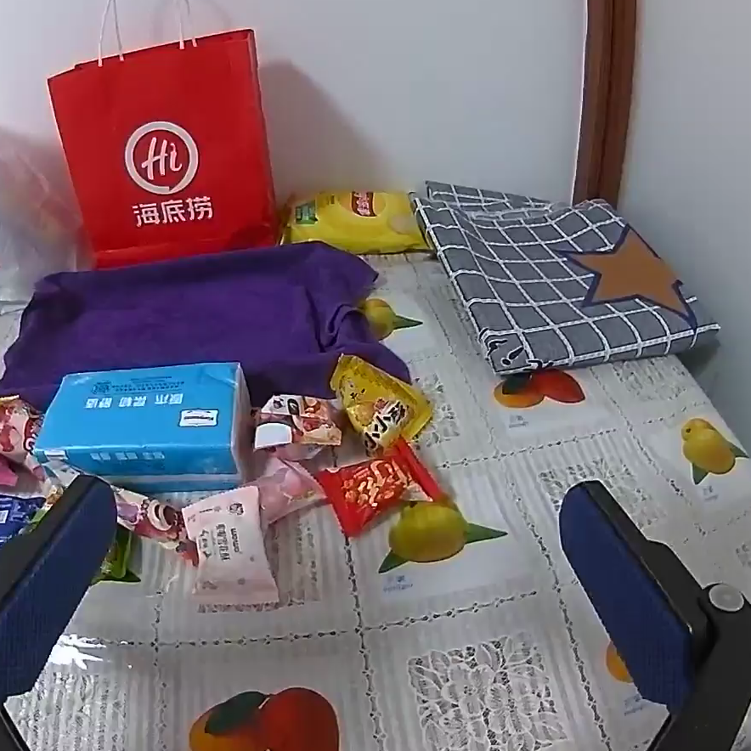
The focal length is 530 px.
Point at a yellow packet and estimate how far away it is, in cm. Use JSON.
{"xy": [377, 407], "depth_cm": 38.3}
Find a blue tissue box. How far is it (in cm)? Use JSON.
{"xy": [146, 428], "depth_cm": 34.1}
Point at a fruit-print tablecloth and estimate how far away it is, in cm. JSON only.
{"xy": [456, 681], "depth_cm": 24.2}
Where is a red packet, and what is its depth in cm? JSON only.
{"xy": [375, 492], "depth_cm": 33.5}
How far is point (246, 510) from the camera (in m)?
0.316
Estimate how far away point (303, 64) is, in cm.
59.0
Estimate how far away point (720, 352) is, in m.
0.479
